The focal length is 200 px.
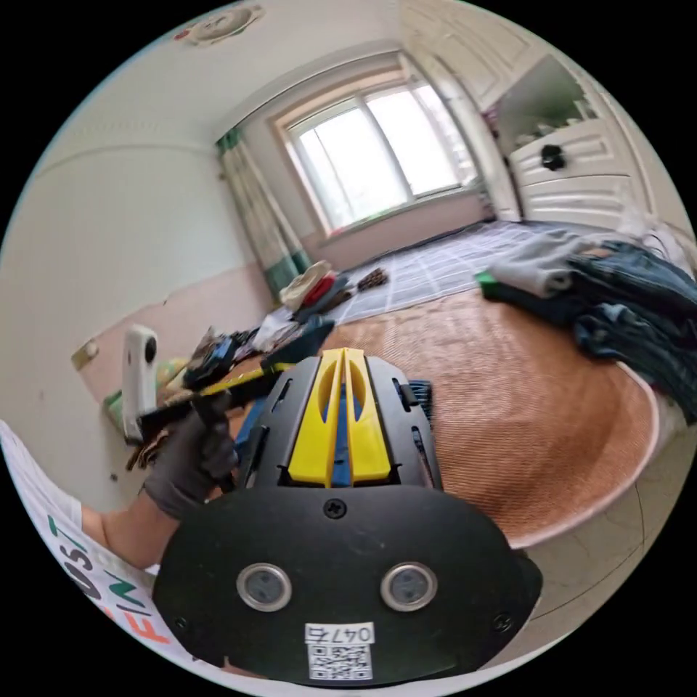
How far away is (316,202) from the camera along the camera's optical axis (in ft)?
8.92

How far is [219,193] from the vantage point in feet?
7.29

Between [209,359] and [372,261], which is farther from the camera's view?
[372,261]

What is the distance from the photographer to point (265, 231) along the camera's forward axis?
2.66m

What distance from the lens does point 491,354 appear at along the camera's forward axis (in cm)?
47.4

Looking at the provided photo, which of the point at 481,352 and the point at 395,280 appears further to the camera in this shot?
the point at 395,280

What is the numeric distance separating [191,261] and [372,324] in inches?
93.99

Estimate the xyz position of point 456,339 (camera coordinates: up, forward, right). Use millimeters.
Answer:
(47, 605, 338)

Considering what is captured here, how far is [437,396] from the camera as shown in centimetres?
45.3

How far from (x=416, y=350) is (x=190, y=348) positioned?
2214 millimetres

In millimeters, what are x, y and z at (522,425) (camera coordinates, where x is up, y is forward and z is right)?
(-131, 284, 317)

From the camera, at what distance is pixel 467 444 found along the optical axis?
0.32 m

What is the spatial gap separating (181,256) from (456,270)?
277.4 cm

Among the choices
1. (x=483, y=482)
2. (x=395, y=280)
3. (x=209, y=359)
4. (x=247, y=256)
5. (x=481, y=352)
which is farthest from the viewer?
(x=247, y=256)

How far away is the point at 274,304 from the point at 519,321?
3.26 meters

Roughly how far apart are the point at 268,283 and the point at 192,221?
155.1cm

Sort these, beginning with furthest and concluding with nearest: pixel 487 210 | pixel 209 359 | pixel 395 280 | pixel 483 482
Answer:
pixel 487 210 > pixel 395 280 > pixel 209 359 > pixel 483 482

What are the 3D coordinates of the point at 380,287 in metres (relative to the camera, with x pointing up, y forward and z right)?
(0.519, 1.526, 0.226)

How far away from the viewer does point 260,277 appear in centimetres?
293.0

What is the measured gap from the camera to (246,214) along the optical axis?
2588mm

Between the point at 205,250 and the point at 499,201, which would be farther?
the point at 205,250

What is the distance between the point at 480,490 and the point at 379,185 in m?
3.78

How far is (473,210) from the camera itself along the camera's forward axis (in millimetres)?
2178
